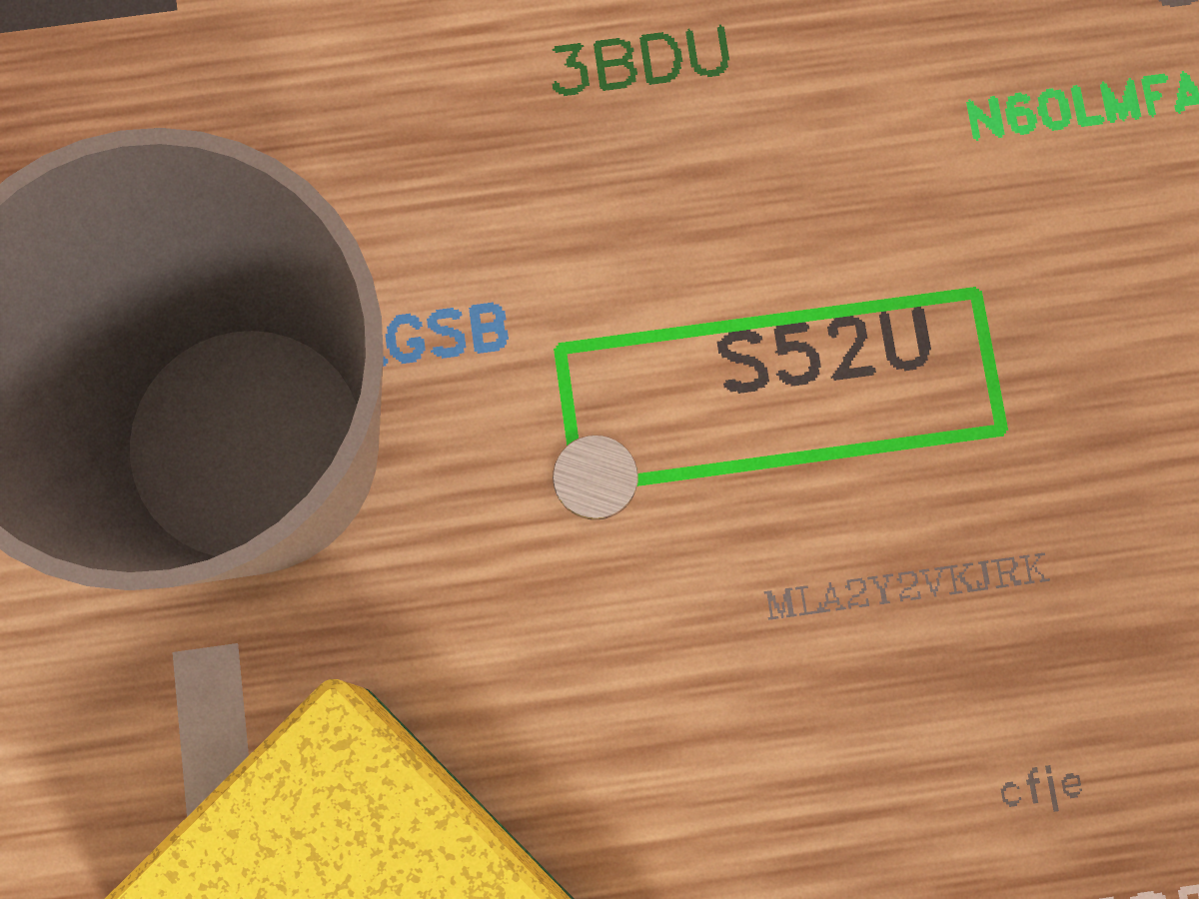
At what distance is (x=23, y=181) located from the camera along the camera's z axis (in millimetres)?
285

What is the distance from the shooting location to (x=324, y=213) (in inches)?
11.16

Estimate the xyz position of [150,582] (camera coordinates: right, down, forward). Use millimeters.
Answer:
(-74, 22, 271)

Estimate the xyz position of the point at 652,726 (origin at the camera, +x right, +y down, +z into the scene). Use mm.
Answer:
(11, 59, 349)

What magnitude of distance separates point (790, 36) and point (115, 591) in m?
0.20

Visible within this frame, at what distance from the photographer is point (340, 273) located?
0.29m

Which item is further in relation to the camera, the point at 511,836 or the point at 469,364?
the point at 469,364

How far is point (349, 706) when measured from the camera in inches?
12.30

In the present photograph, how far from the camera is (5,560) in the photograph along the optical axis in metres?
0.36

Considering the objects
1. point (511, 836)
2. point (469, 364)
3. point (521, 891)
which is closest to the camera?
point (521, 891)

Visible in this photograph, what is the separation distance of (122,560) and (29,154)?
0.13 m

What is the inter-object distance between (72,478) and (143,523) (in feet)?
0.08

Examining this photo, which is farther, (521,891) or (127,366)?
(127,366)

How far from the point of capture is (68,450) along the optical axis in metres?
0.33

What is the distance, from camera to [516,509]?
358 mm

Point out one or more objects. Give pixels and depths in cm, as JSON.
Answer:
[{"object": "coin", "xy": [595, 476], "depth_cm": 35.7}]

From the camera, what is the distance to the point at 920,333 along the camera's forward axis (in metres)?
0.36

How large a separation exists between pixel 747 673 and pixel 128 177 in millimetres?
162
